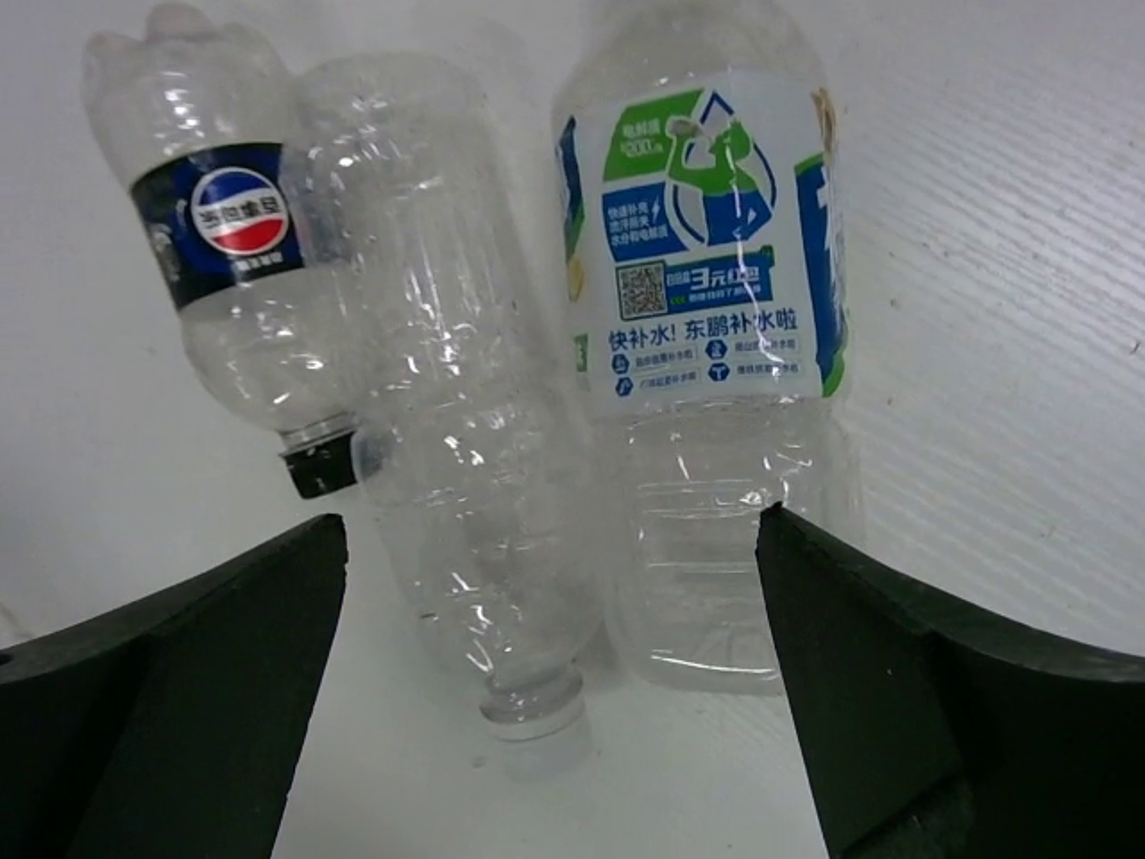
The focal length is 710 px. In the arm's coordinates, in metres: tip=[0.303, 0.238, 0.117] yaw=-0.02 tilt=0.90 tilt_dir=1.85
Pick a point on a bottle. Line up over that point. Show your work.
Bottle: pixel (693, 124)
Going straight down, the gripper lands at: (652, 486)
Offset right in the image ≈ 0.028 m
Offset up in the image ≈ 0.084 m
Image right, in the arm's axes = (cos(yaw), sin(yaw)) = (cos(-0.02), sin(-0.02)) = (1.000, -0.020)
Image up, in the arm's axes = (-sin(yaw), cos(yaw)) = (0.020, 1.000)
Move = offset right × image right + offset up × image up = 0.028 × (1.000, -0.020) + 0.084 × (0.020, 1.000) = (0.030, 0.083) m
Goal = tip + move = (0.303, 0.238) + (0.030, 0.083) = (0.333, 0.321) m
Distance to move = √(0.030² + 0.083²) = 0.088 m
Already lined up (within 0.02 m)? 0.088 ≥ 0.02, so no
